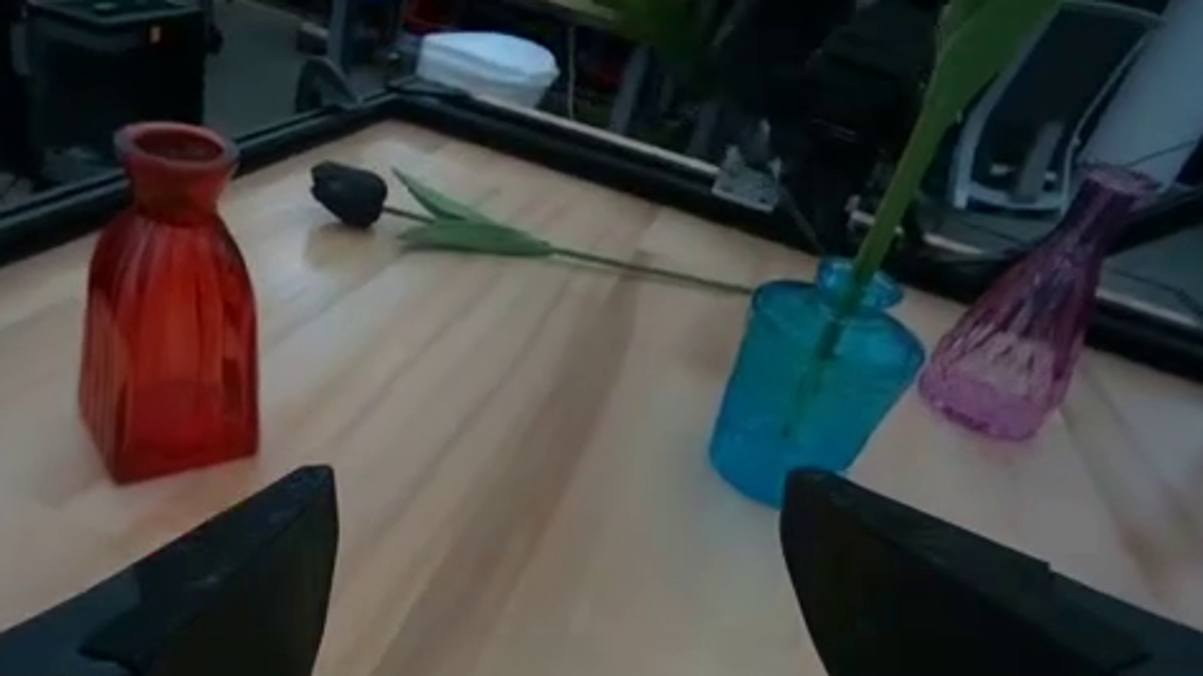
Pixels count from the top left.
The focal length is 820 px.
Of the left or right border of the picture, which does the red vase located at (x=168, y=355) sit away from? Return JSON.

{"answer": "right"}

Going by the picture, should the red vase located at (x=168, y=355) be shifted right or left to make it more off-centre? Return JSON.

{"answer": "left"}

